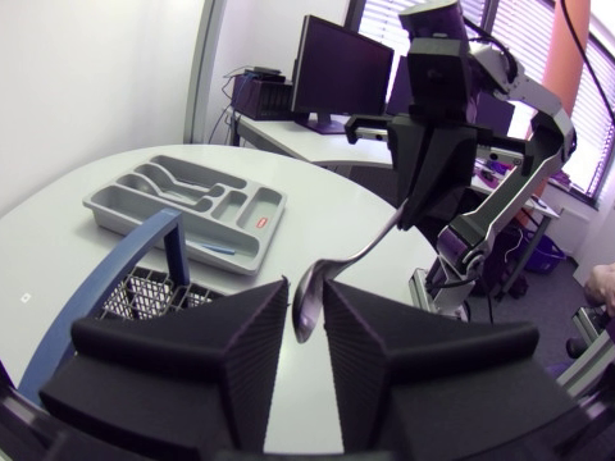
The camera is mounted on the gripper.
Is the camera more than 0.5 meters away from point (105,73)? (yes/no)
yes
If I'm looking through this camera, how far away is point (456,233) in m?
about 0.42 meters
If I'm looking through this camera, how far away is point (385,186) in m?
about 2.17 meters
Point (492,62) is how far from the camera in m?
about 0.22 meters
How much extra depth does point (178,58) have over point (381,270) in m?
about 0.42 meters
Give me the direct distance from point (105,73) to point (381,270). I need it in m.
about 0.92 meters
